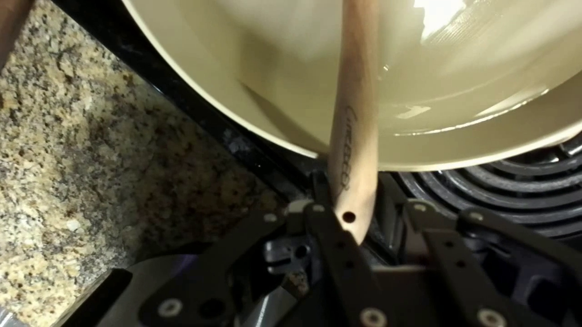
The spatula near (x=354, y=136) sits 0.146 metres from the camera.
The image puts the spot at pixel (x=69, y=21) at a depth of 0.279 metres.
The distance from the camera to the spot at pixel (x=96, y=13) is 0.215 metres.
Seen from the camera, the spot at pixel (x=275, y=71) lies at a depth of 0.196 metres.
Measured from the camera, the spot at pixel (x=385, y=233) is 0.159 metres away.
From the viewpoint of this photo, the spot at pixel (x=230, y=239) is 0.110 metres away.
